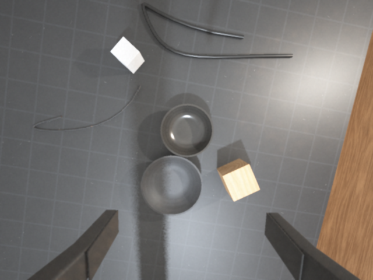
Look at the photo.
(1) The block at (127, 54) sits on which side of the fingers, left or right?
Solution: It's left for the block at (127, 54).
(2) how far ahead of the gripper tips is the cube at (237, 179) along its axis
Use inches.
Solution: About 8 in.
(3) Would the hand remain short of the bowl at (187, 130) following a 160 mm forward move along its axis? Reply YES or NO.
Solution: YES
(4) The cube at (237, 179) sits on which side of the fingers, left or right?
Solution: Going by the photo, right.
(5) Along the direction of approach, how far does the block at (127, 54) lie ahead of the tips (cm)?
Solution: 20 cm ahead.
